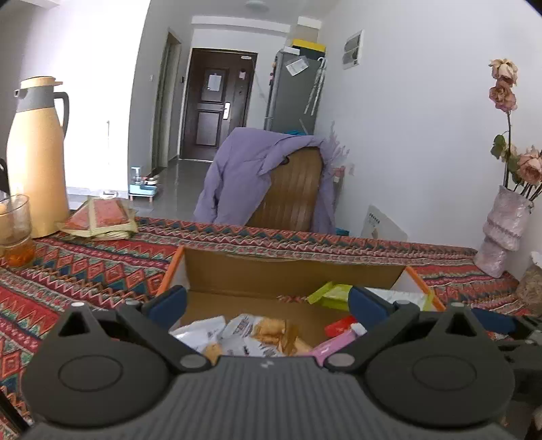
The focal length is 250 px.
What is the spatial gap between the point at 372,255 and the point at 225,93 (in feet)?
14.344

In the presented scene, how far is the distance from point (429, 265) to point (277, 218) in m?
0.710

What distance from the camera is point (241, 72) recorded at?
12.761ft

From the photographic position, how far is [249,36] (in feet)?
11.564

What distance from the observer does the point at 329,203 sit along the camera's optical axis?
3.636 ft

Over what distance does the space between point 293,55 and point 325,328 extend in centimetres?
294.7

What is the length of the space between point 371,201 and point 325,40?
92.97 inches

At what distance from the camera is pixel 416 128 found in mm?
1056

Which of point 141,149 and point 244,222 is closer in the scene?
point 244,222

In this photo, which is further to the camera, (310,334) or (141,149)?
(141,149)

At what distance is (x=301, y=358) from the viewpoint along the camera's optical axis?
61 millimetres

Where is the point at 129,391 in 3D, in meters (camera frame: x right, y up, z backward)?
(-0.031, -0.038, -0.042)

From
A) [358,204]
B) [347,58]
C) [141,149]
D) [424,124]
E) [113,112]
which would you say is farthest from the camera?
[141,149]

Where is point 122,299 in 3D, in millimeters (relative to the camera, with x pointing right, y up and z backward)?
(-191, -97, -284)

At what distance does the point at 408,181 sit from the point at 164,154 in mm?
3460

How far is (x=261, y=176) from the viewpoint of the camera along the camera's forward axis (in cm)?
103.5

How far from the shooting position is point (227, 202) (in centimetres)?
107.0

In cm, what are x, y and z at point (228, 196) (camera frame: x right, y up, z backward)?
(-16.9, 12.3, -105.9)

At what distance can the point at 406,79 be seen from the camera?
1.096 metres

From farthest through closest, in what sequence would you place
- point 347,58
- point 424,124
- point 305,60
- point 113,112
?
1. point 305,60
2. point 113,112
3. point 347,58
4. point 424,124

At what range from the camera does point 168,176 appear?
3.295 m

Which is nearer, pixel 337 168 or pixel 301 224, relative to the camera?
pixel 301 224

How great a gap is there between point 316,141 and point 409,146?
1.783ft
